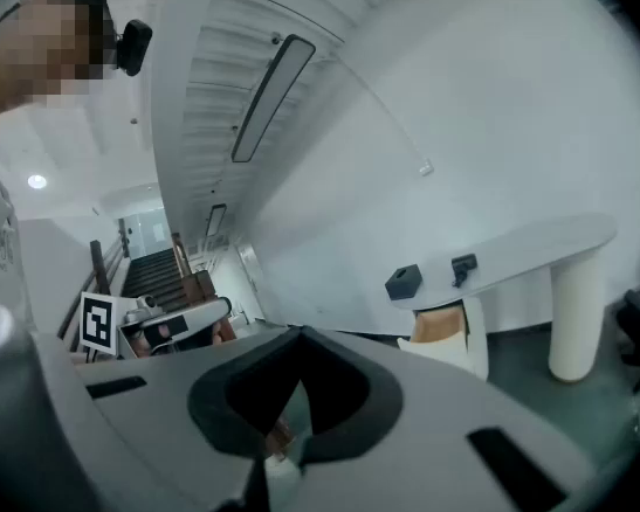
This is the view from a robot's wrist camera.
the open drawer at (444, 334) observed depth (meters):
0.74
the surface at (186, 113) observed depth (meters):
0.95
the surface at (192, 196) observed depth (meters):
2.15
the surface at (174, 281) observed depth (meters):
3.06
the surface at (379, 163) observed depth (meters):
1.17
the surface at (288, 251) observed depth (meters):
2.42
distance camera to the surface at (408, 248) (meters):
1.24
